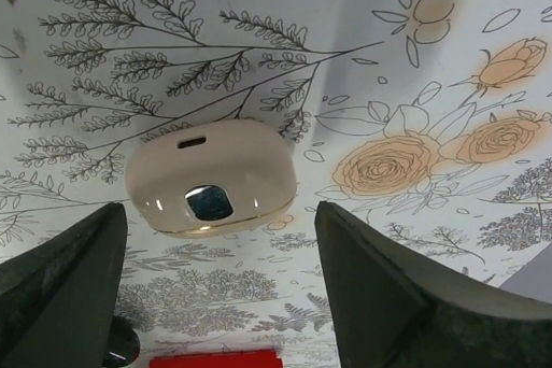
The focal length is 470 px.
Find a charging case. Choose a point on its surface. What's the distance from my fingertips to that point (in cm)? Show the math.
Where the fingertips would meet: pixel (220, 207), depth ≈ 14.9 cm
Charging case: pixel (210, 174), depth ≈ 13.5 cm
Ahead = object depth − fingertip depth = 13.5 − 14.9 = -1.4 cm
Right of the fingertips ≈ -0.3 cm
Down from the fingertips ≈ -1.1 cm
Straight-line distance = √(ahead² + right² + down²) = √((-1.4)² + (-0.3)² + (-1.1)²) = 1.8 cm
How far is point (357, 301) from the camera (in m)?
0.10
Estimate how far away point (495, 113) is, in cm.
15.7
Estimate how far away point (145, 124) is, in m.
0.15
